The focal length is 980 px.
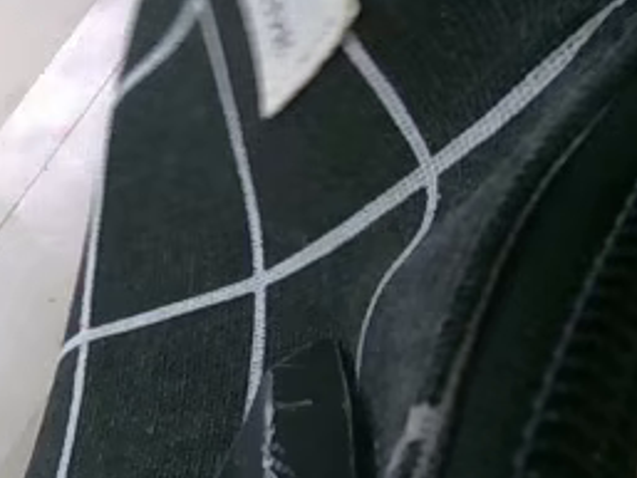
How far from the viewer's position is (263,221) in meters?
0.116

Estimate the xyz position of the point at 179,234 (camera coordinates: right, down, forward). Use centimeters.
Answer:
(-1.8, 0.0, 12.9)

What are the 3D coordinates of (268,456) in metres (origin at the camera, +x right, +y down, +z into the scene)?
(-0.003, 0.015, 0.066)

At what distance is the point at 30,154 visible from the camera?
19.5 centimetres

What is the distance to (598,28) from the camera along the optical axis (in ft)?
0.235

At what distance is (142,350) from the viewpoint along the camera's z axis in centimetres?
13.0

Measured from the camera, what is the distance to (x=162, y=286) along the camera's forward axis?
0.130m

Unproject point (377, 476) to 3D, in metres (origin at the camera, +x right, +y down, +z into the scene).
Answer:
(0.004, 0.016, 0.063)

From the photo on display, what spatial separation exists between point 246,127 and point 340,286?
2.9cm

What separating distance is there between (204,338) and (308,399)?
0.051 metres

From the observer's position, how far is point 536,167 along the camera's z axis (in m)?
0.062

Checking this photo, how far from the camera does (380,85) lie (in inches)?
3.90

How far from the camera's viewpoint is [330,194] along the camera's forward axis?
10.5cm

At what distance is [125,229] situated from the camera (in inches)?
5.53

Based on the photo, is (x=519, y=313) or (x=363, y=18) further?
(x=363, y=18)

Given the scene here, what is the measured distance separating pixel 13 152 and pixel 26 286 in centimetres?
3.5

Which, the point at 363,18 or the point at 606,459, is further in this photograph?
the point at 363,18

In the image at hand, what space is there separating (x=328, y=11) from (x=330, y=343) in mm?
40

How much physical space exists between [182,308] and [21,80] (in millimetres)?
104

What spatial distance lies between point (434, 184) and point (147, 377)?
5.6cm
